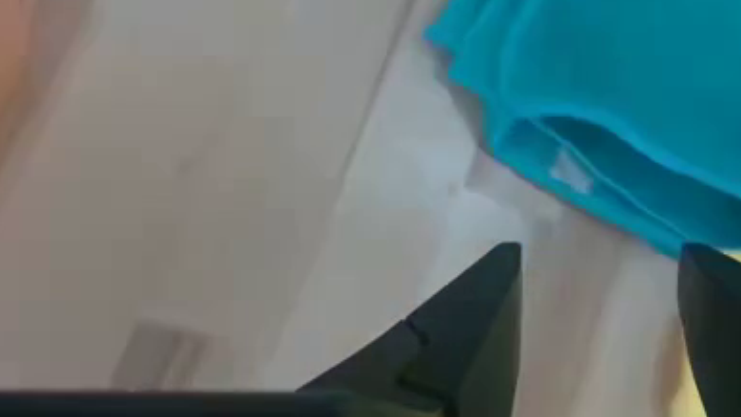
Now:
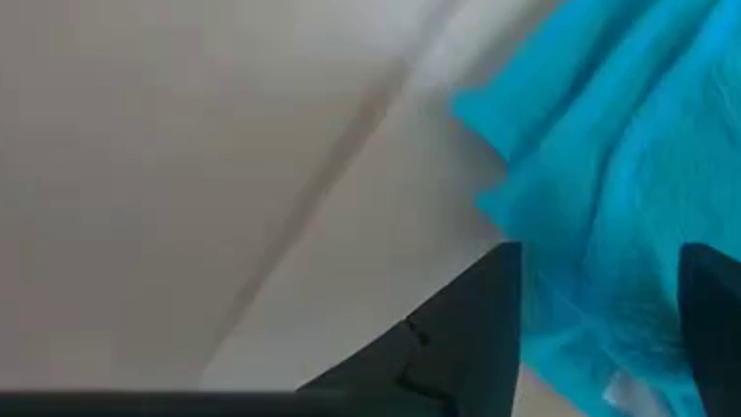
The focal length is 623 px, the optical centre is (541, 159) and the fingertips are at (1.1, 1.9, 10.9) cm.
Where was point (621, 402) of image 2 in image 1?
[564, 176]
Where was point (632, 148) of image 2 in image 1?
[513, 36]
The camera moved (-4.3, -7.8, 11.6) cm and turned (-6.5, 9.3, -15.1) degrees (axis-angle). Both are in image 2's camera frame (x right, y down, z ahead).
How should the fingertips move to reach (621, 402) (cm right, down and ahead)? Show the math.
Match in image 1: (564, 176)
Lens distortion: small
Corrected for the turn = (564, 176) rotated by (6.5, -9.3, 15.1) degrees = (468, 98)
Parallax in y = 98 - 402 = -304 px
Pixels from centre = 98 - 159 = -61 px
Depth = (focal length · move down - pixels from centre · move ahead) / parallax = (623 · (-7.8) - (-61) · 11.6) / (-304) = (-4859.4 - (-707.6)) / (-304) = -4151.8 / (-304) = 13.7 cm
Right of the camera = (x - centre x) · depth / focal length = (621 - 541) · 13.7 / 623 = 1.8 cm
Down from the camera = (y - centre y) · depth / focal length = (402 - 159) · 13.7 / 623 = 5.3 cm
From the fingertips = (right, down, depth) - fingertips = (1.8, 5.3, 13.7) - (1.1, 1.9, 10.9) = (0.7, 3.4, 2.8) cm
If I closed now, would that point be between the fingertips? no
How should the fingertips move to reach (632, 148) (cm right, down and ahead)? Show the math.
Match in image 1: (513, 36)
Lens distortion: small
Corrected for the turn = (513, 36) rotated by (6.5, -9.3, 15.1) degrees = (453, -58)
Parallax in y = -58 - 148 = -206 px
Pixels from centre = -58 - 159 = -217 px
Depth = (focal length · move down - pixels from centre · move ahead) / parallax = (623 · (-7.8) - (-217) · 11.6) / (-206) = (-4859.4 - (-2517.2)) / (-206) = -2342.2 / (-206) = 11.4 cm
Right of the camera = (x - centre x) · depth / focal length = (632 - 541) · 11.4 / 623 = 1.7 cm
Down from the camera = (y - centre y) · depth / focal length = (148 - 159) · 11.4 / 623 = -0.2 cm
From the fingertips = (right, down, depth) - fingertips = (1.7, -0.2, 11.4) - (1.1, 1.9, 10.9) = (0.6, -2.1, 0.5) cm
If I closed now, would that point be between the fingertips? maybe
